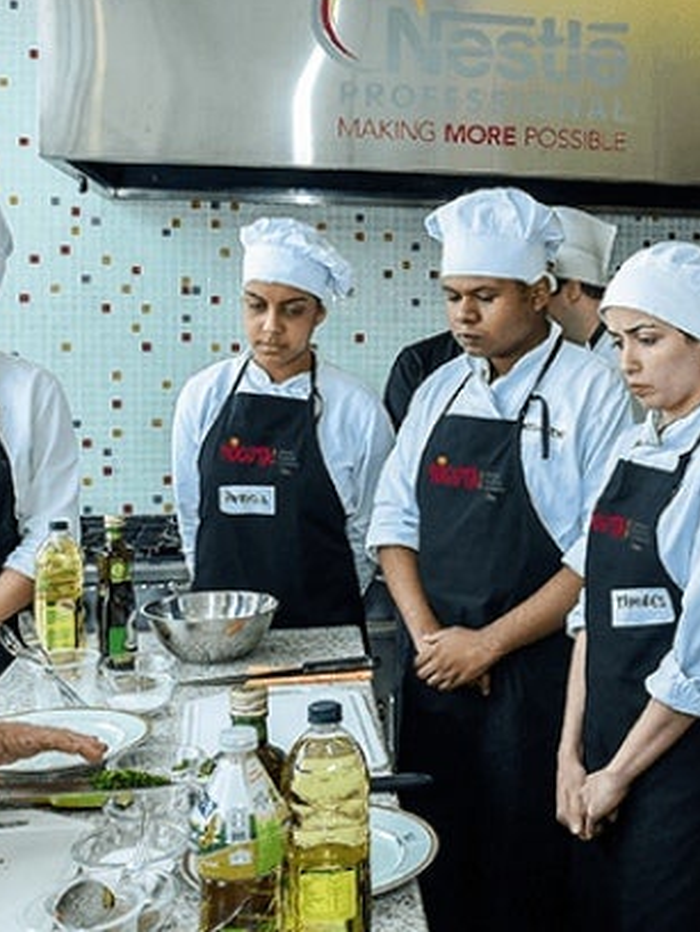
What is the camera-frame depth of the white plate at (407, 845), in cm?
135.0
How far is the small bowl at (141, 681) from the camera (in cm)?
193.4
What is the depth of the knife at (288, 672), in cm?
207.0
